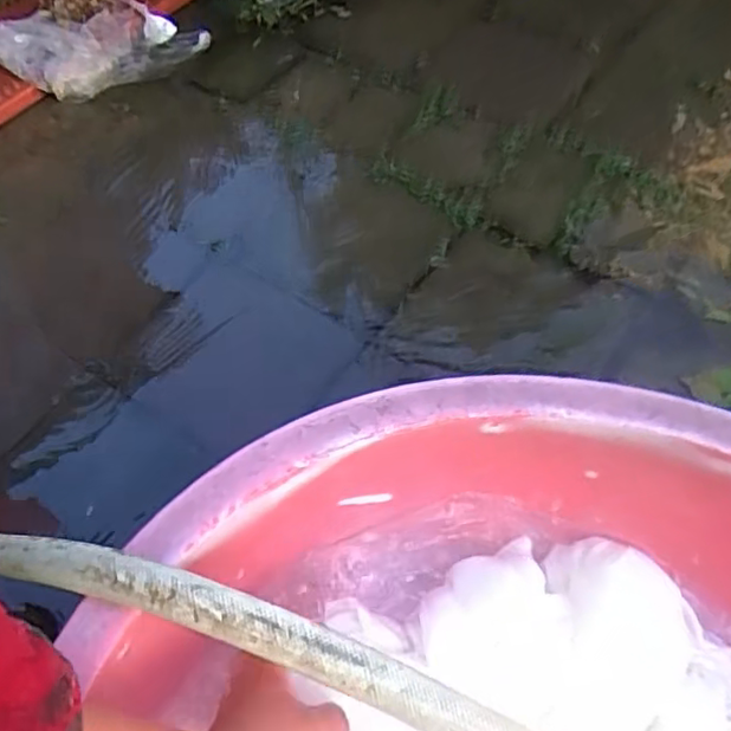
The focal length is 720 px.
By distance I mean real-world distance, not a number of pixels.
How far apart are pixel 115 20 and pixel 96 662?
92.9cm

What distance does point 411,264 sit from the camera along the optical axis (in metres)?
0.807

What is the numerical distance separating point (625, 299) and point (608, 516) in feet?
1.008

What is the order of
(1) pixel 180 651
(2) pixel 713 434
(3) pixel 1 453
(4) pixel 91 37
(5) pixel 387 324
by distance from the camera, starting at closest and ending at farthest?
(1) pixel 180 651
(2) pixel 713 434
(3) pixel 1 453
(5) pixel 387 324
(4) pixel 91 37

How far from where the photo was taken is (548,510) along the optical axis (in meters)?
0.583

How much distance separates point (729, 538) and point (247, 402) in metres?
0.397

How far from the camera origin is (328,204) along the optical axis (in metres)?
0.898

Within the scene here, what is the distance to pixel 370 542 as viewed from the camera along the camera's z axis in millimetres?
562

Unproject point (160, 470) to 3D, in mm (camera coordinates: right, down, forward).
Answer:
(-196, 99, 650)

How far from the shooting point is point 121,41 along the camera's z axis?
3.239 feet

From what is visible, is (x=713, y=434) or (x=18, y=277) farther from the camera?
(x=18, y=277)

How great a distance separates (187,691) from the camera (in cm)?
46.6

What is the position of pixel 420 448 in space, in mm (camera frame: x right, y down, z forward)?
(33, 59, 521)

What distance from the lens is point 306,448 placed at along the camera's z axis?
1.593 feet

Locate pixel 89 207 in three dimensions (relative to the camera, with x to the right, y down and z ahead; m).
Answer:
(-0.343, -0.195, 0.840)

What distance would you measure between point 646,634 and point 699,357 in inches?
12.75

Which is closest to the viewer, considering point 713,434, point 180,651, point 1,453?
point 180,651

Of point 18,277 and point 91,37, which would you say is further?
point 91,37

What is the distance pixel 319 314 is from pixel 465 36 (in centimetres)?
48.0

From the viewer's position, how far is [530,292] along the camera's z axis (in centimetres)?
81.1

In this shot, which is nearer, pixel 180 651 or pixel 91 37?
pixel 180 651

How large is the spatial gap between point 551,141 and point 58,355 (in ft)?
2.107

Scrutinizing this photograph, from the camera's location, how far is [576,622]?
54.1cm
